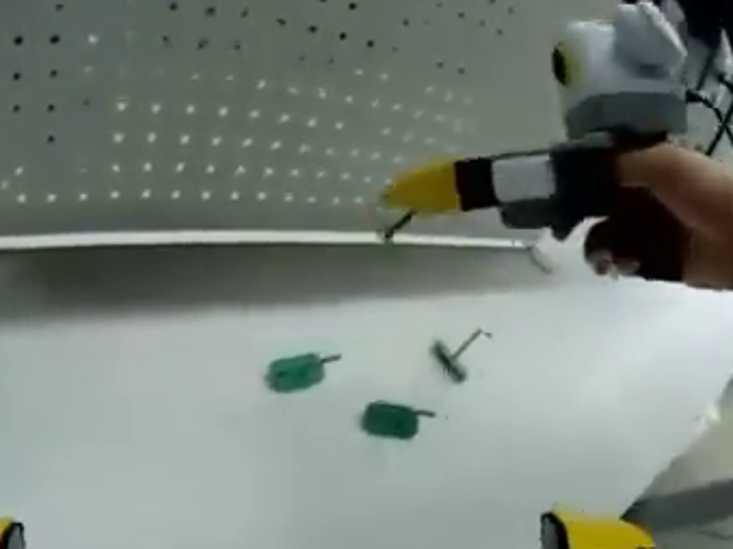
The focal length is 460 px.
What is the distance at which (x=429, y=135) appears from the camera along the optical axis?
1.411ft

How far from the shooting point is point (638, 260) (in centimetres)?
24.1

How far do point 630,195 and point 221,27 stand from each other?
0.912 feet

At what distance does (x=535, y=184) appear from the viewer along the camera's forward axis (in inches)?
8.33

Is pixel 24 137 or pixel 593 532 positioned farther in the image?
pixel 24 137

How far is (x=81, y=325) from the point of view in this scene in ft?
0.918

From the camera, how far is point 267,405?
297mm

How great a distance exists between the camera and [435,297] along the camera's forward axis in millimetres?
470

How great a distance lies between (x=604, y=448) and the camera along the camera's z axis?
400mm

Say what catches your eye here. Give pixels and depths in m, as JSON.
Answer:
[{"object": "white perforated pegboard panel", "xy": [230, 18], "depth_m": 0.273}, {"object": "small grey metal bracket", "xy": [457, 353], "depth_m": 0.399}, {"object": "white round table", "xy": [187, 515], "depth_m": 0.218}]

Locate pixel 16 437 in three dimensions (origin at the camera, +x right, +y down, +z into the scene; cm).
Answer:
(-20.4, 9.6, 20.0)

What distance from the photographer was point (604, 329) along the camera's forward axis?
58.0cm

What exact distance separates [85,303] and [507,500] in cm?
35.6

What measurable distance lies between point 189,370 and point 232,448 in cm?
6.5

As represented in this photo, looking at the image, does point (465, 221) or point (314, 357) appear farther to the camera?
point (465, 221)

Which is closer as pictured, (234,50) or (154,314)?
(234,50)

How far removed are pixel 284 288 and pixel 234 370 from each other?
0.104 m

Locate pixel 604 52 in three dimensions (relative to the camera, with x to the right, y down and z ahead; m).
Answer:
(0.126, -0.112, 0.192)
